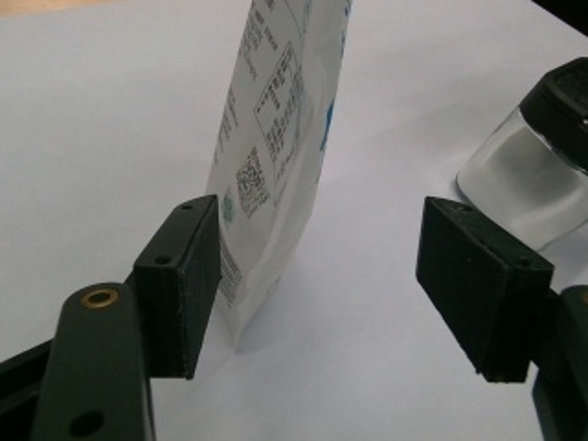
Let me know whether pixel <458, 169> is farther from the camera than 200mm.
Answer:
yes
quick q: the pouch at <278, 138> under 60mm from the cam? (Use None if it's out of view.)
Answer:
no
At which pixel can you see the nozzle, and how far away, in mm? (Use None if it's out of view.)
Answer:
None
